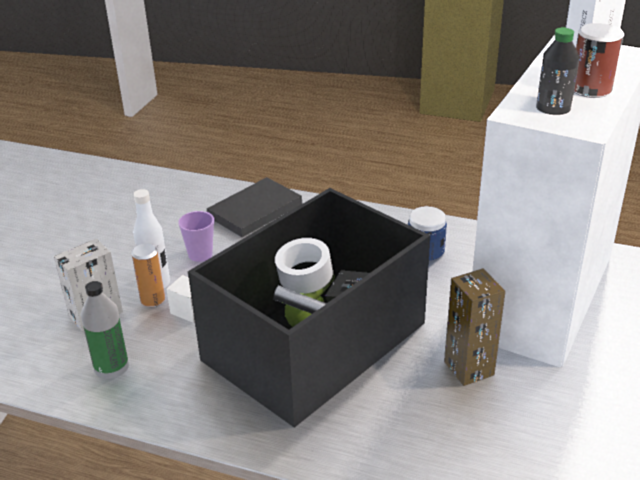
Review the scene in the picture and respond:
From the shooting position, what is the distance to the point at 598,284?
1839 mm

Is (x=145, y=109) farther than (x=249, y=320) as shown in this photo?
Yes

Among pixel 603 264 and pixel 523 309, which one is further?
pixel 603 264

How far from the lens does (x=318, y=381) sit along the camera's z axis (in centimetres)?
152.7

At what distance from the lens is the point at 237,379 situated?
1.599 metres

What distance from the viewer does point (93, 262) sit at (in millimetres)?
1694

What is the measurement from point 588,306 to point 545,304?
0.803 feet

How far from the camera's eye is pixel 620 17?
1.551 meters

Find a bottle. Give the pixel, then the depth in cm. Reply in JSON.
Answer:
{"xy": [103, 333], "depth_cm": 157.5}

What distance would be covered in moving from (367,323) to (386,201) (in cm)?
230.2

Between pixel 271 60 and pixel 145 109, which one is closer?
pixel 145 109

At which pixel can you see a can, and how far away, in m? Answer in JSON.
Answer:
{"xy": [597, 59], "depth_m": 1.442}

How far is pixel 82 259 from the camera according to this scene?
168.9 centimetres

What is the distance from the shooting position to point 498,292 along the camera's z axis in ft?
4.917

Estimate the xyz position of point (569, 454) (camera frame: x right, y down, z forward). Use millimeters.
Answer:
(427, 367, 1464)

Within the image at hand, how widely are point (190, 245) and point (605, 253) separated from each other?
89.7 cm

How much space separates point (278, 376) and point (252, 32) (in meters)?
3.748

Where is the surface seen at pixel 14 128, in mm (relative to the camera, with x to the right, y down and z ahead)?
(-1608, -587, 4504)

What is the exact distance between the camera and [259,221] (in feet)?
6.672
